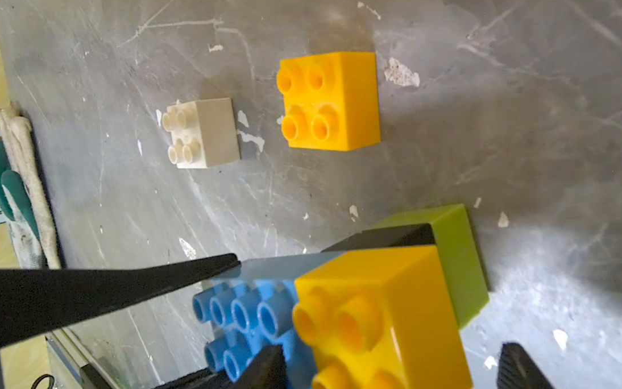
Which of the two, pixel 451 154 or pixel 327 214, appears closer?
pixel 451 154

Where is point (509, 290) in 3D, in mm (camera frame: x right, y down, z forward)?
(58, 26, 107)

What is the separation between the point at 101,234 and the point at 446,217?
13.38 inches

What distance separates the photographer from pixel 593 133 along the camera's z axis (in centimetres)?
8.0

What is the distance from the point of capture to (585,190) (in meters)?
0.085

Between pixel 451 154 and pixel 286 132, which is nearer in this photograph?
pixel 451 154

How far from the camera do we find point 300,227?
0.170 m

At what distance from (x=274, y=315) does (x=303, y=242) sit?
7.7 centimetres

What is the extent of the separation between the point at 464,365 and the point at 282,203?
0.108m

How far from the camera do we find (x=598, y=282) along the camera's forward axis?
0.089m

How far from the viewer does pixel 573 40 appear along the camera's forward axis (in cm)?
7.8

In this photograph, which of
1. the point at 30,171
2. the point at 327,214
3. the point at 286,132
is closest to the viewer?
the point at 286,132

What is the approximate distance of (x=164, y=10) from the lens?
0.205m

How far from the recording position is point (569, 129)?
84mm

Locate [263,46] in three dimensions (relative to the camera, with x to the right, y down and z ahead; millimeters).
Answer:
(-18, -57, 157)

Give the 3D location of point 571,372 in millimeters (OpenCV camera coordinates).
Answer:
(72, 46, 100)

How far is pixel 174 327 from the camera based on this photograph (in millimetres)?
321

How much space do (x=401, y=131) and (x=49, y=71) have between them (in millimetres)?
350

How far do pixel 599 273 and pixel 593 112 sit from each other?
3.8 centimetres

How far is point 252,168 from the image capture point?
18.4cm

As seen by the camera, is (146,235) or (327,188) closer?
(327,188)

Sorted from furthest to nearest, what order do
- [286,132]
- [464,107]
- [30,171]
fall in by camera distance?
[30,171], [286,132], [464,107]

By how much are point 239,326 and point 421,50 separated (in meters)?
0.087
